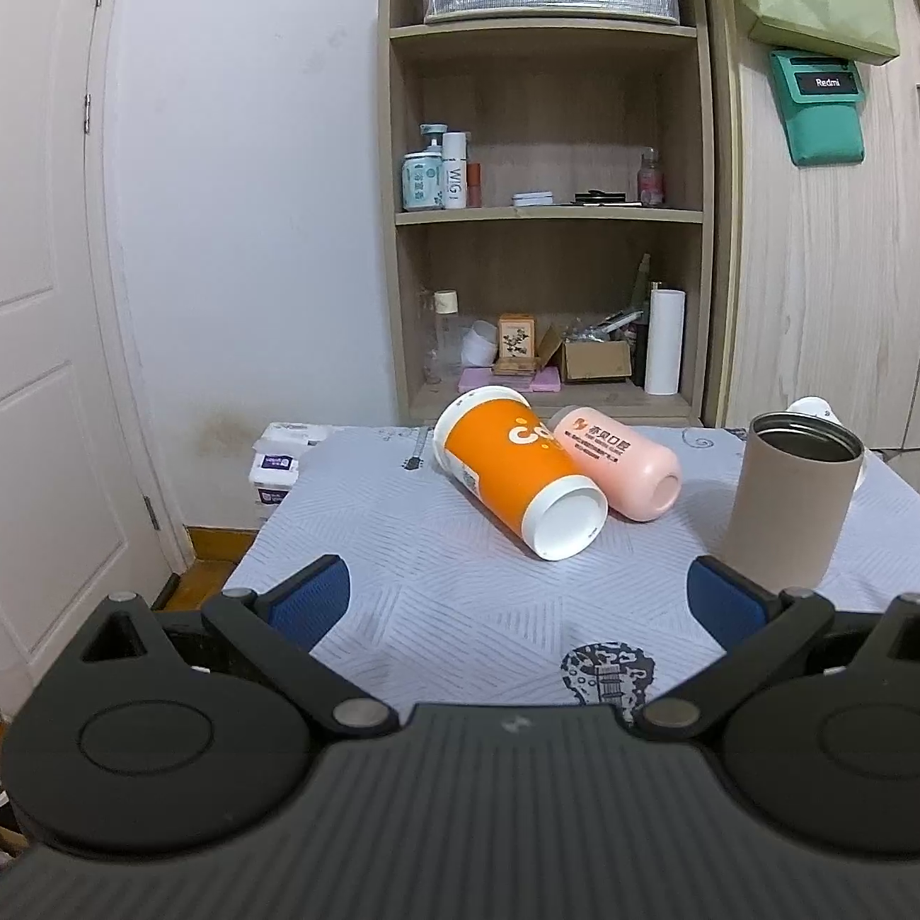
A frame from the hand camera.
1. Planning a pinch grasp: is the orange cup at (x=492, y=442) narrower than the 15 cm finger gap?
yep
2. So how far is the tan cup at (x=802, y=461) from the orange cup at (x=492, y=442)? Reply in plain English.
From the tan cup at (x=802, y=461) to the orange cup at (x=492, y=442) it is 20.6 cm.
